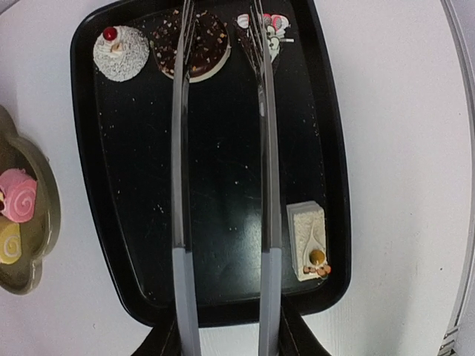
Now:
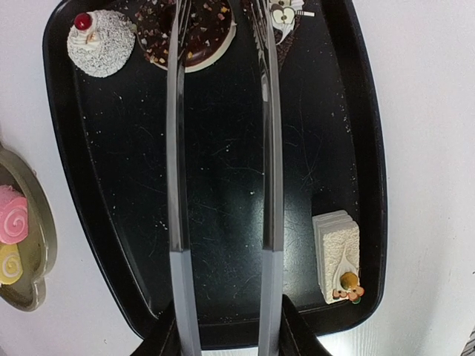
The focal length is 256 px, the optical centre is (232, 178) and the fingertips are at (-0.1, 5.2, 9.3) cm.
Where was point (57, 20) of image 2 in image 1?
[85, 29]
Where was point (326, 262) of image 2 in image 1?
[296, 240]
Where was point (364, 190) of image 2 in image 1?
[330, 185]
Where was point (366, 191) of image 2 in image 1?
[332, 186]
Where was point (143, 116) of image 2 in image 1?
[151, 115]
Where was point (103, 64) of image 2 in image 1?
[123, 70]
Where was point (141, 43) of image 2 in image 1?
[156, 56]
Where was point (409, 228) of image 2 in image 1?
[373, 222]
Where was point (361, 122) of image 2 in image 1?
[328, 127]
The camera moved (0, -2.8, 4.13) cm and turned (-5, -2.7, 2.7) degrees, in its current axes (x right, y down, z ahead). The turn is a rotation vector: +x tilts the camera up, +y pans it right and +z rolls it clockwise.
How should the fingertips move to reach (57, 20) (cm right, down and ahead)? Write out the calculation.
Match in image 1: (85, 29)
Lens distortion: too large to triangulate
Depth ≈ 15.3 cm
Right of the camera ≈ -14.9 cm
Down from the camera ≈ -13.5 cm
From the fingertips = (right, down, depth) - fingertips = (-14.9, -13.5, 15.3) - (-0.1, 5.2, 9.3) = (-14.8, -18.7, 6.0) cm
Between the fingers? no
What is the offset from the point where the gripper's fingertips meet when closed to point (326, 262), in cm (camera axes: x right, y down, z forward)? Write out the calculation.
Match in image 1: (296, 240)
Lens distortion: too large to triangulate
Depth ≈ 16.6 cm
Right of the camera ≈ 6.6 cm
Down from the camera ≈ 5.9 cm
From the fingertips = (right, down, depth) - fingertips = (6.6, 5.9, 16.6) - (-0.1, 5.2, 9.3) = (6.7, 0.7, 7.3) cm
Between the fingers? no
